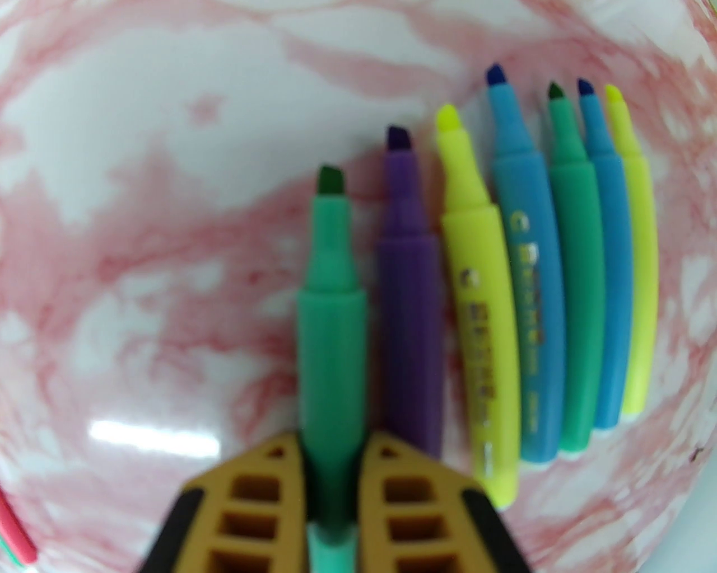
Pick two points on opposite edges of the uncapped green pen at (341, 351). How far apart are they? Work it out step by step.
Real size ≈ 1.5 cm
Endpoints: (297, 351), (367, 351)
Size in the image = 367 - 297 = 70 px
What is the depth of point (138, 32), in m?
0.078
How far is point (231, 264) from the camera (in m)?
0.089
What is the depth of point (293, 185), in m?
0.088
